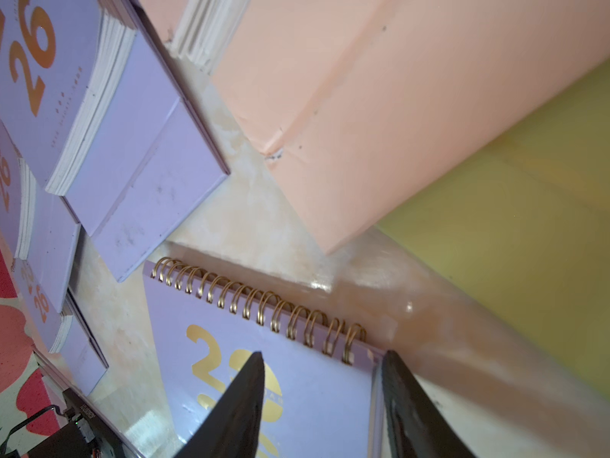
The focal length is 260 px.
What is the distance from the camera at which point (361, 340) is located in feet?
0.34

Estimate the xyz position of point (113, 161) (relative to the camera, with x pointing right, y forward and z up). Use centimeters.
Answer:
(-11.4, 16.0, 3.8)

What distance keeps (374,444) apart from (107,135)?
200 mm

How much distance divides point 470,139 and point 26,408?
96.4cm

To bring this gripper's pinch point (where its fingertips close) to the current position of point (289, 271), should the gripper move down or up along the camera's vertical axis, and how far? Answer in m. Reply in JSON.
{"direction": "up", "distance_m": 0.030}

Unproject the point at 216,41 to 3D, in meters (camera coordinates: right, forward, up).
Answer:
(-0.029, 0.085, 0.058)

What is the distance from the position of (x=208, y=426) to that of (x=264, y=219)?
7.3 cm

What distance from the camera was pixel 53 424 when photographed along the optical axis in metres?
0.60

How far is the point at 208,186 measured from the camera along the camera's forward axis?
5.14 inches

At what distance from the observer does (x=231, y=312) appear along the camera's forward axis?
5.12 inches

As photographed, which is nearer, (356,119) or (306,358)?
(356,119)

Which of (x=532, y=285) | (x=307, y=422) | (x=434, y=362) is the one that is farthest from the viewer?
(x=307, y=422)

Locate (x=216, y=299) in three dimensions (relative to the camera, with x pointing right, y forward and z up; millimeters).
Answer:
(-45, 137, -33)

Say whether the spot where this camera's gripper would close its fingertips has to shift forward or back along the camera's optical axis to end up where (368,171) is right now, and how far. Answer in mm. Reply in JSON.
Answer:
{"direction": "back", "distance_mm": 23}

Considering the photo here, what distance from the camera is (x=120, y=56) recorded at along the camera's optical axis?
0.12 metres

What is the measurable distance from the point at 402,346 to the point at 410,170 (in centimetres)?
6.4

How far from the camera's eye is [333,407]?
0.11m

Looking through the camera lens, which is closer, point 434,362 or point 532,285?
point 532,285

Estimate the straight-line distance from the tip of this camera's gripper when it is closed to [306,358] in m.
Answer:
0.01

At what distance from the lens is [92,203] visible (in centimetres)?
19.2

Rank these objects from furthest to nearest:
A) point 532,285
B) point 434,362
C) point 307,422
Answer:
point 307,422 > point 434,362 > point 532,285

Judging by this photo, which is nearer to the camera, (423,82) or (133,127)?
(423,82)

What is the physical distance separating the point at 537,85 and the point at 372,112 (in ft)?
0.12

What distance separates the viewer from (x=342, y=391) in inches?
4.10

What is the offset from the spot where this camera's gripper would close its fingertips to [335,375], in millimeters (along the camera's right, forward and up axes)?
(6, 8, -7)

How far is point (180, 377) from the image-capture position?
0.613 ft
